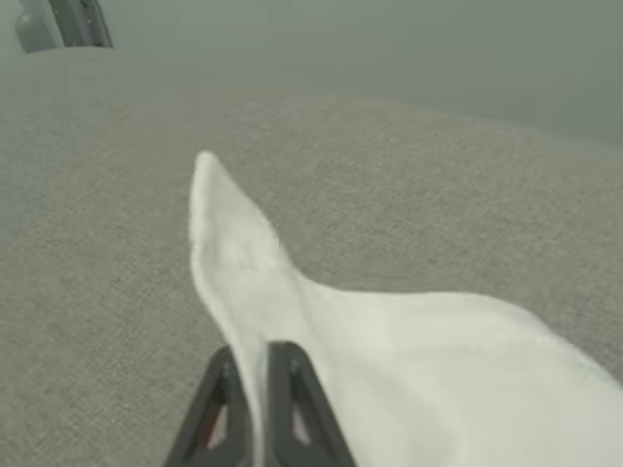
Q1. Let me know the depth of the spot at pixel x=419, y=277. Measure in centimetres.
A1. Depth: 23.7 centimeters.

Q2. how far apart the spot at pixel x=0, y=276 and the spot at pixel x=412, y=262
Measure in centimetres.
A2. roughly 16.9 centimeters

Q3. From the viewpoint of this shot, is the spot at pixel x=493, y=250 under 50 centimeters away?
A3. yes

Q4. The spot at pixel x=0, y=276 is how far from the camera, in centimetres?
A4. 26.5 centimeters, roughly.

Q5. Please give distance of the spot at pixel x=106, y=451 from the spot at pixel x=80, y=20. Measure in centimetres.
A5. ~93.6 centimeters

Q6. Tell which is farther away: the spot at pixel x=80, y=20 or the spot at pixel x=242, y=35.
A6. I think the spot at pixel x=80, y=20.

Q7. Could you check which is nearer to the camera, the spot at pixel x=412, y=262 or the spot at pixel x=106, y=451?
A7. Looks like the spot at pixel x=106, y=451.

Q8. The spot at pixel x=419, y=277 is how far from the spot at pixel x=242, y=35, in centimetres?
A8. Approximately 68.2 centimeters.

